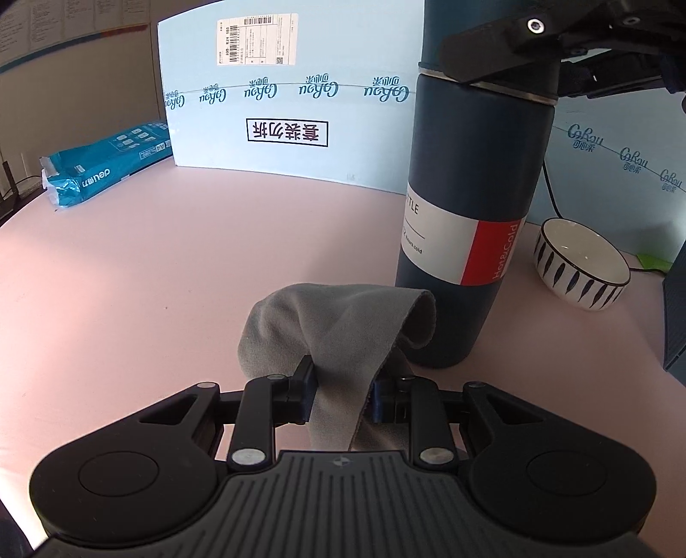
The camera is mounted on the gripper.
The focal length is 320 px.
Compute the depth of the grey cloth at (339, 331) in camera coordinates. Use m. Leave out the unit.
0.129
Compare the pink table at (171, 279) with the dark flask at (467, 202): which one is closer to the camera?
dark flask
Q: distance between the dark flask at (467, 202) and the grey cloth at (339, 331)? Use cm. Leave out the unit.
7.7
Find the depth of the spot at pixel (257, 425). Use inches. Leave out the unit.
3.0
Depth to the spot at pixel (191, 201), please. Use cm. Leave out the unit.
38.9
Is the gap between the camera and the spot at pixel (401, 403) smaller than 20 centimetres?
Yep.
